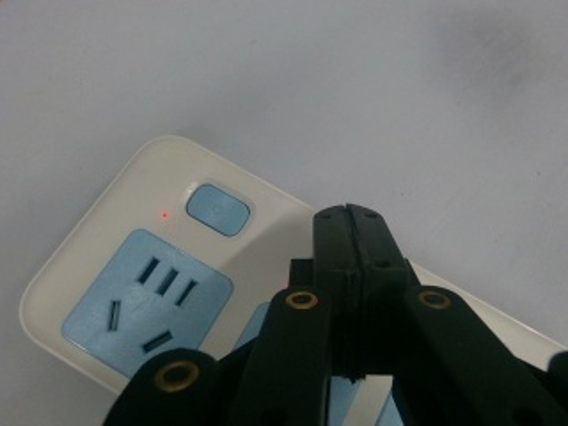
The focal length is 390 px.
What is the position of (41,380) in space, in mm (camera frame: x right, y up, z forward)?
(-76, -53, 125)

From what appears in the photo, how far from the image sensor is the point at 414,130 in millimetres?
161

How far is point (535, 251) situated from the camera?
14.4 centimetres

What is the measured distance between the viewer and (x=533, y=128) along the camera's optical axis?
0.536 feet

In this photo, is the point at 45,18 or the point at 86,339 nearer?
the point at 86,339

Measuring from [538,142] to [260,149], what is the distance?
12.1 centimetres

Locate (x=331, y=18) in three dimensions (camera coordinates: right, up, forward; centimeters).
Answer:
(2.2, 9.2, 17.9)

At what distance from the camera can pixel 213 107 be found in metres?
0.161

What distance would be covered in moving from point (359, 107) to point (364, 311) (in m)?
0.108

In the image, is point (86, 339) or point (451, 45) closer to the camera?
point (86, 339)

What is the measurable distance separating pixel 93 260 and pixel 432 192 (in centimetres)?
12.2

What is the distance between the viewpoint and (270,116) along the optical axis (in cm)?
16.0

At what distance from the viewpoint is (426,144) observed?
158 mm

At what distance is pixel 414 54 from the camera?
174 mm

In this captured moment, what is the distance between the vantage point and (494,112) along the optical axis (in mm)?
165

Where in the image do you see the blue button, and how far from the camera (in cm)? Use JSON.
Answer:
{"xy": [219, 208], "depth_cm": 11.6}

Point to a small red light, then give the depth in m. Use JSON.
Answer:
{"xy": [165, 213], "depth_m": 0.115}

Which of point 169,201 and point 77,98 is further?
point 77,98

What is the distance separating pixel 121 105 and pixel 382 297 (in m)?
0.133

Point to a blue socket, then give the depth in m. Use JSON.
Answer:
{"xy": [146, 300], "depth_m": 0.106}
